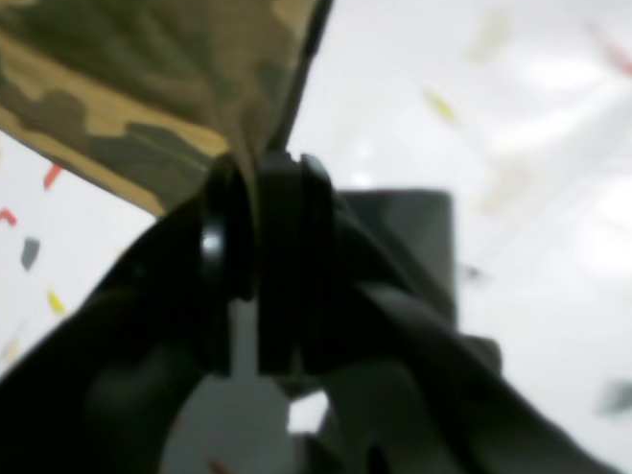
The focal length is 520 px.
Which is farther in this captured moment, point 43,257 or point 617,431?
point 43,257

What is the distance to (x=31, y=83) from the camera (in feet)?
0.505

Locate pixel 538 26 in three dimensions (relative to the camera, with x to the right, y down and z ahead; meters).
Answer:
(0.045, -0.043, 0.111)

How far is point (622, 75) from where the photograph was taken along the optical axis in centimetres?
10.6

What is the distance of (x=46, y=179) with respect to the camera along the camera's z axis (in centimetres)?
15.8

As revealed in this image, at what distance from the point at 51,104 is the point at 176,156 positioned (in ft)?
0.163

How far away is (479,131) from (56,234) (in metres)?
0.127

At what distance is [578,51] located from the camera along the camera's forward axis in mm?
109

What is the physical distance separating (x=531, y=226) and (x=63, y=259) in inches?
5.20

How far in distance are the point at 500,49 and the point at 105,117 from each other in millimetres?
103

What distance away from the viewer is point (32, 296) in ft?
0.539

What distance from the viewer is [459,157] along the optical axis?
4.65 inches

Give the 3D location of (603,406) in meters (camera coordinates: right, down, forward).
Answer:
(0.057, 0.034, 0.112)

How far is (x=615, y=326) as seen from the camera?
0.360 ft

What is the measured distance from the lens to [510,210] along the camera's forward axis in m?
0.115

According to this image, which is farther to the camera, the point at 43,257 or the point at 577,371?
the point at 43,257

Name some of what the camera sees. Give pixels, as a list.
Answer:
- T-shirt (102, 23)
